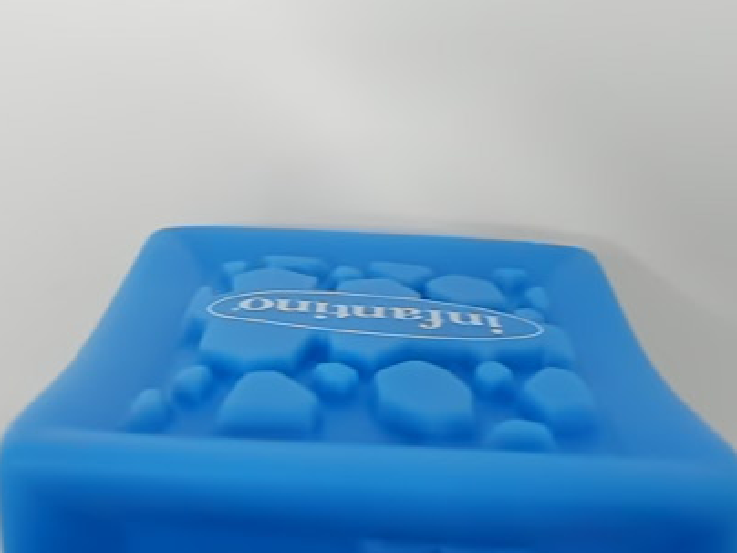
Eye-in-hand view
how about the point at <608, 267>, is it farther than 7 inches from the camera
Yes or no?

no

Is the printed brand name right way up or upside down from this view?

The printed brand name appears upside down.

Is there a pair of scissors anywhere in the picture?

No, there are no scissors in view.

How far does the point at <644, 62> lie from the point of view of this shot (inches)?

4.4 inches

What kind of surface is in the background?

A plain, pale grey-white surface

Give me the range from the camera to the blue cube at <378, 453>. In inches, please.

2.8 inches

